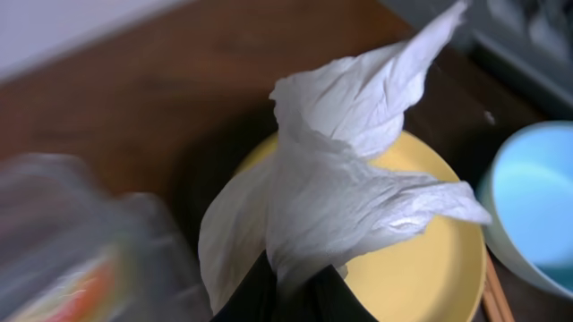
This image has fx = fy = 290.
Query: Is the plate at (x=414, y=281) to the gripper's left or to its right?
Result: Right!
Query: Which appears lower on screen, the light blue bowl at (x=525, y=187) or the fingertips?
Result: In the photo, the fingertips appear lower than the light blue bowl at (x=525, y=187).
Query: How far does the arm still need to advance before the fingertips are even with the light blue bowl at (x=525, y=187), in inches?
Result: Close to 5.0 in.
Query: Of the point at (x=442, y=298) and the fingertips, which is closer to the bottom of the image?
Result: The point at (x=442, y=298) is closer to the bottom edge than the fingertips.
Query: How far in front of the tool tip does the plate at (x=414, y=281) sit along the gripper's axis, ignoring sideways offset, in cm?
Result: 8.0 cm forward.
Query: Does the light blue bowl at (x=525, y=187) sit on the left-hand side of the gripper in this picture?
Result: No.
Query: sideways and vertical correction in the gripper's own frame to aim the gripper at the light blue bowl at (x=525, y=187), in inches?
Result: Go 7.5 in right and 1.9 in down.
